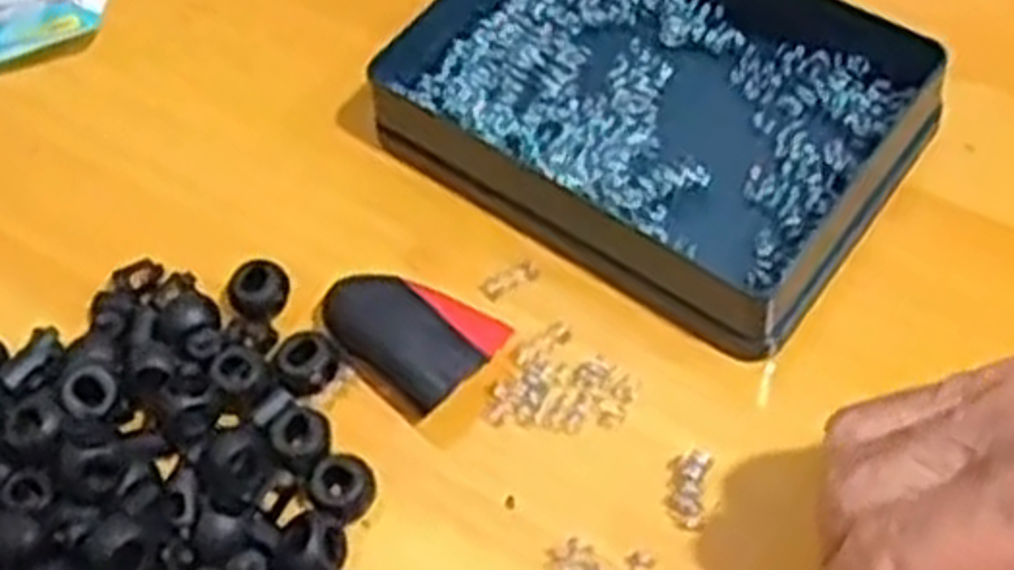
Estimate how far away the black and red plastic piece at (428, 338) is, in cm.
38.7
